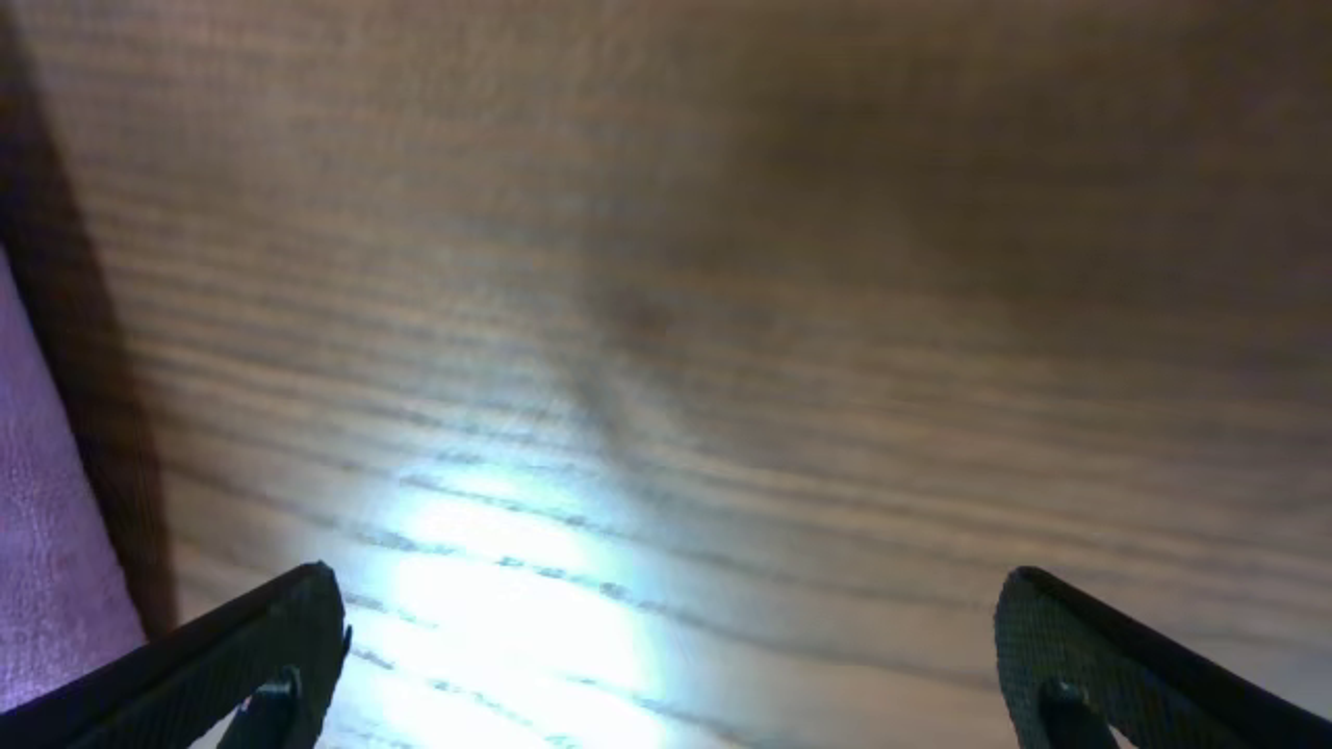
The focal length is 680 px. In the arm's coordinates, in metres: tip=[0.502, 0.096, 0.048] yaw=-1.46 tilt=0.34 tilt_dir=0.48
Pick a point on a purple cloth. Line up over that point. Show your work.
Purple cloth: pixel (71, 631)
Going straight down, the gripper lands at: (693, 497)
Gap right in the picture ≈ -0.148 m
Gap up in the picture ≈ -0.037 m
Picture right, in the arm's axes = (cos(yaw), sin(yaw)) = (cos(-1.46), sin(-1.46)) = (0.111, -0.994)
Picture up, in the arm's axes = (-sin(yaw), cos(yaw)) = (0.994, 0.111)
Move = gap right * picture right + gap up * picture up = -0.148 * (0.111, -0.994) + (-0.037) * (0.994, 0.111) = (-0.053, 0.143) m
Target = tip + move = (0.502, 0.096) + (-0.053, 0.143) = (0.449, 0.239) m
Length of the move = sqrt((-0.053)^2 + 0.143^2) = 0.153 m
Lined up to begin with (within 0.02 m)? 0.153 >= 0.02, so no
